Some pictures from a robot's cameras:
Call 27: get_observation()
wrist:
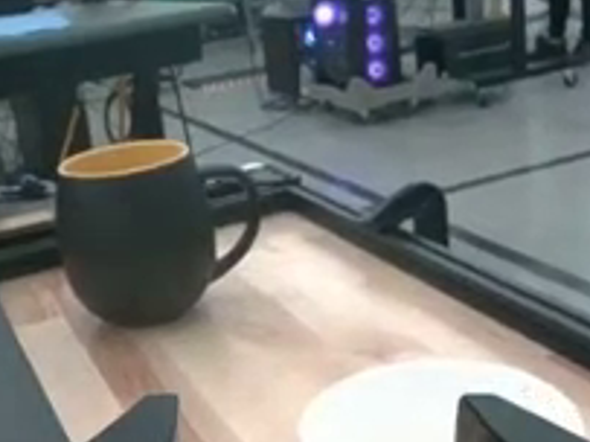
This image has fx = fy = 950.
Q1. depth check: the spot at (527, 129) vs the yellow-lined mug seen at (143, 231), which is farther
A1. The spot at (527, 129).

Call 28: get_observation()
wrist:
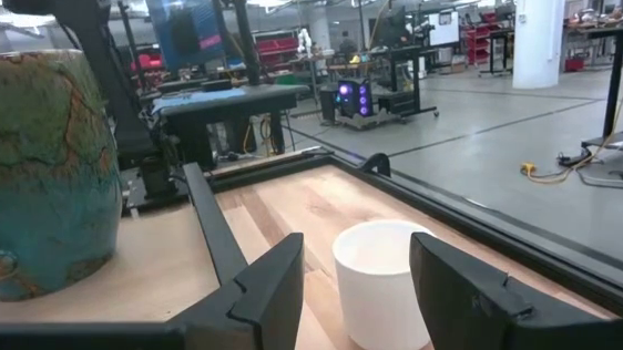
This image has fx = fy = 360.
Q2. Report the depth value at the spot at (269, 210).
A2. About 0.625 meters.

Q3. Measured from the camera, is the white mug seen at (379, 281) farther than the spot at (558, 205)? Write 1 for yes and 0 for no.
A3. 0

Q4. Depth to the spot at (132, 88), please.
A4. About 0.616 meters.

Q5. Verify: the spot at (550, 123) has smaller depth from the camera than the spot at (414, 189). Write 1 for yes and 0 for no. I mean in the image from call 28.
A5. 0

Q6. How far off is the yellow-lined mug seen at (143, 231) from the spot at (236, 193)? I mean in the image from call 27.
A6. About 0.259 meters.

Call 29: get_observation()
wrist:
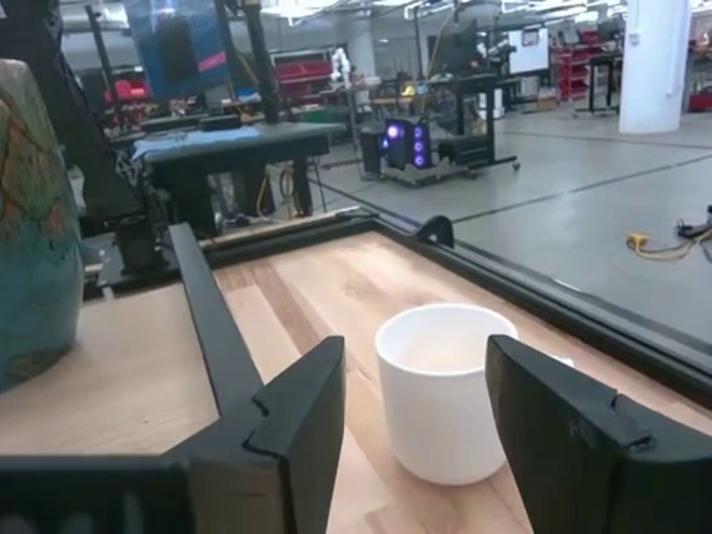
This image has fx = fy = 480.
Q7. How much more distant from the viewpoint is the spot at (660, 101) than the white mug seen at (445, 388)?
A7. About 4.672 meters.

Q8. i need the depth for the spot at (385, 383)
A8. About 0.295 meters.

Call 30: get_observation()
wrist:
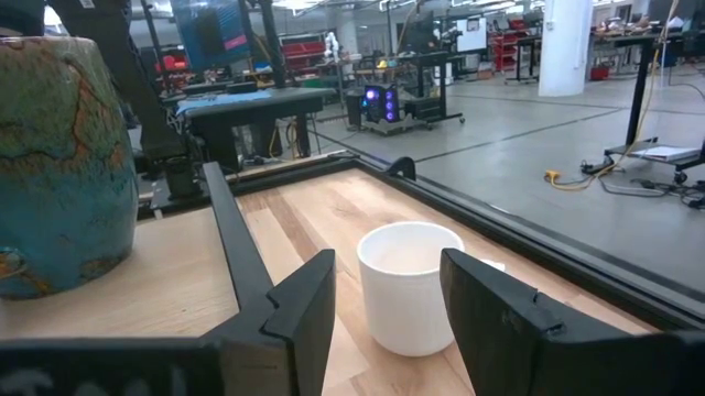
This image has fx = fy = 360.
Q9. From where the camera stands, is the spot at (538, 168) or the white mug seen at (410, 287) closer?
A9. The white mug seen at (410, 287).

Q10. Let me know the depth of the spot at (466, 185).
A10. About 3.014 meters.

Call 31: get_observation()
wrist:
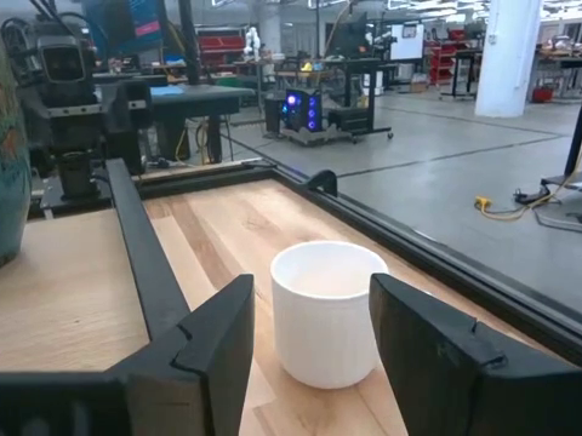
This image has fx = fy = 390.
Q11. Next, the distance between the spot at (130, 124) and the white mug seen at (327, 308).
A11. About 0.389 meters.

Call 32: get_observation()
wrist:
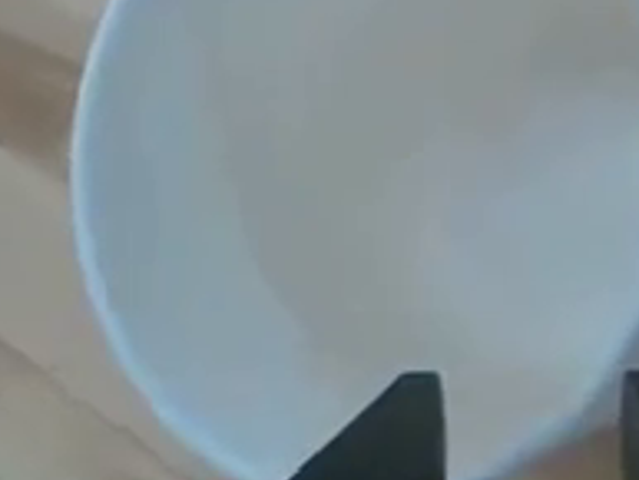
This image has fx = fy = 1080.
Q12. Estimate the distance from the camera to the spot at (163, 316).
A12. About 0.156 meters.

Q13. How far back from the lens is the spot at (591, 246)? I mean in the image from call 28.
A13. About 1.889 meters.

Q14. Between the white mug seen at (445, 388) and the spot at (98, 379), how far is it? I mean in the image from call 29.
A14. About 0.172 meters.

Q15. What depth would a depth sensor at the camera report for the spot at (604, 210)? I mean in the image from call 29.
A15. About 3.471 meters.

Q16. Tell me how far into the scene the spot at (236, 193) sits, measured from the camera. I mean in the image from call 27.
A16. About 0.842 meters.

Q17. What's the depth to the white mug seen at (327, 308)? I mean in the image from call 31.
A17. About 0.268 meters.

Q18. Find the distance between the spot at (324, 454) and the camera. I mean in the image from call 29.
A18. About 0.083 meters.

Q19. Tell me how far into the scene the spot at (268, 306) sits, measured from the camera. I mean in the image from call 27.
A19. About 0.633 meters.

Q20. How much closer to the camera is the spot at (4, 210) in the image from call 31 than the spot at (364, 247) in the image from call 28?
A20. 0.140 meters.

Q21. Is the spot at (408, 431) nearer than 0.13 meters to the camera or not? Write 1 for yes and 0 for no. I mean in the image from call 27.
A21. 0

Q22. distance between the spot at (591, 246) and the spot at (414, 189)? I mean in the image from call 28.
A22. About 1.909 meters.

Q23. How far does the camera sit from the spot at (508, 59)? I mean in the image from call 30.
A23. About 6.114 meters.

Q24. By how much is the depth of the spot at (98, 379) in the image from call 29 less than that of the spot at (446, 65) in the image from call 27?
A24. 4.763 meters.

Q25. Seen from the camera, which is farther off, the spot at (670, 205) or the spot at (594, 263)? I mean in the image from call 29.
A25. The spot at (670, 205).

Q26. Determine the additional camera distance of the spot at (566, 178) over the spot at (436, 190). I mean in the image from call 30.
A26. About 2.285 meters.

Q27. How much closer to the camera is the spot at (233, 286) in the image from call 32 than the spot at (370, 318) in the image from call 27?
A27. 0.443 meters.

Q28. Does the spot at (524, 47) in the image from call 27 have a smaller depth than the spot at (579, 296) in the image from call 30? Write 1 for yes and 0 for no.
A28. 0

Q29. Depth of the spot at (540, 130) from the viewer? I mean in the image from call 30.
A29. About 4.197 meters.

